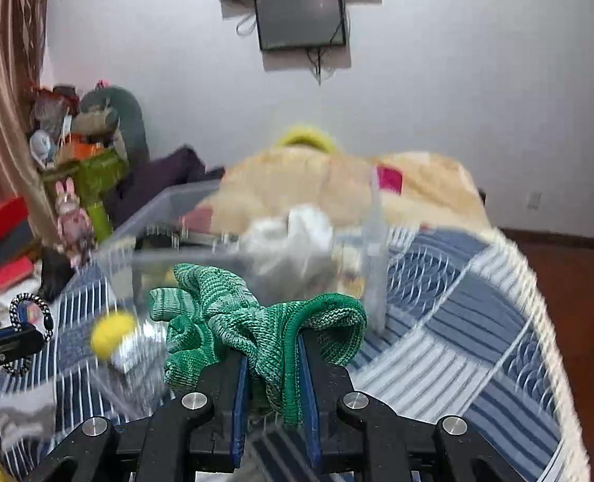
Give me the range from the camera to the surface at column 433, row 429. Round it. 3 in
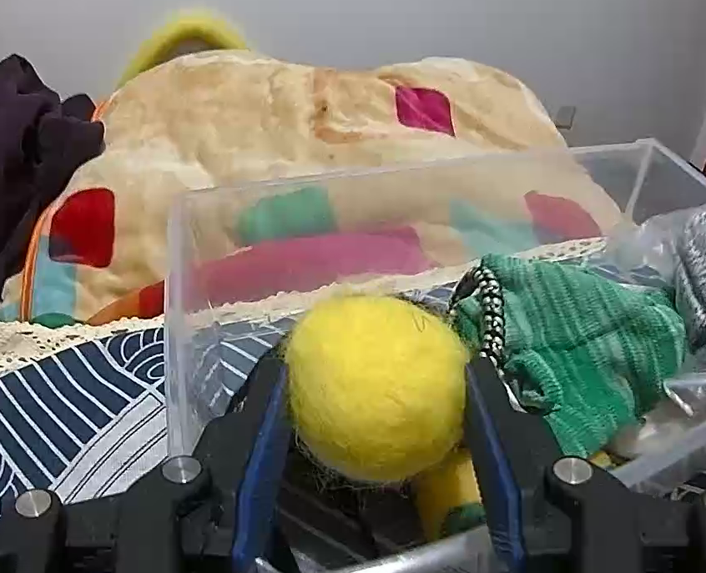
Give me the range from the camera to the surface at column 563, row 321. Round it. 6 in
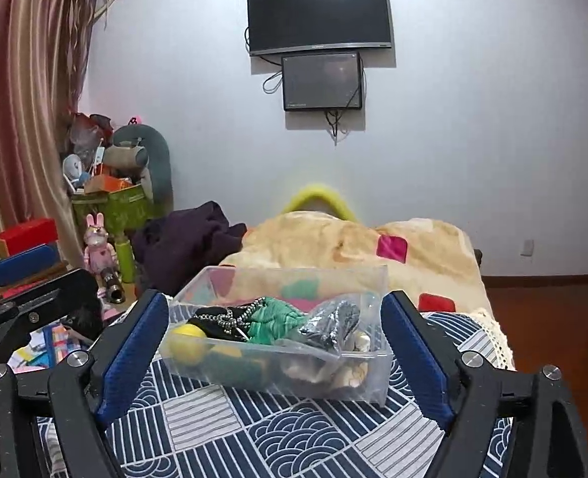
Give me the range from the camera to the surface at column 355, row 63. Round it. 51 in
